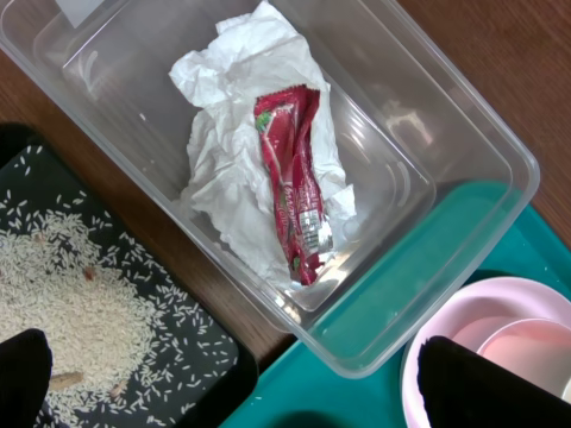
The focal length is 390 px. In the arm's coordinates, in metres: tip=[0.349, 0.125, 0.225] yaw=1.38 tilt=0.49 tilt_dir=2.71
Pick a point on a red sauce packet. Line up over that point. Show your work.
Red sauce packet: pixel (287, 107)
Spot straight below the gripper: (199, 259)
Gap right in the image: about 0.057 m
Gap up in the image: about 0.112 m
Image right, in the arm's axes = (cos(yaw), sin(yaw)) = (cos(1.38), sin(1.38)) = (0.190, 0.982)
Image up, in the arm's axes = (-sin(yaw), cos(yaw)) = (-0.982, 0.190)
Move = gap right * image right + gap up * image up = 0.057 * (0.190, 0.982) + 0.112 * (-0.982, 0.190) = (-0.099, 0.077) m
New position = tip + move = (0.349, 0.125) + (-0.099, 0.077) = (0.250, 0.202) m
Length of the move = sqrt((-0.099)^2 + 0.077^2) = 0.125 m
Lined up to begin with (within 0.02 m)? 0.125 >= 0.02, so no
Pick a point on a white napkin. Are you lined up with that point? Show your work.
White napkin: pixel (255, 61)
Spot straight below the gripper: (199, 259)
Gap right in the image: about 0.038 m
Gap up in the image: about 0.153 m
Image right, in the arm's axes = (cos(yaw), sin(yaw)) = (cos(1.38), sin(1.38)) = (0.190, 0.982)
Image up, in the arm's axes = (-sin(yaw), cos(yaw)) = (-0.982, 0.190)
Move = gap right * image right + gap up * image up = 0.038 * (0.190, 0.982) + 0.153 * (-0.982, 0.190) = (-0.143, 0.066) m
New position = tip + move = (0.349, 0.125) + (-0.143, 0.066) = (0.206, 0.191) m
Length of the move = sqrt((-0.143)^2 + 0.066^2) = 0.157 m
Lined up (within 0.02 m)? 0.157 >= 0.02, so no
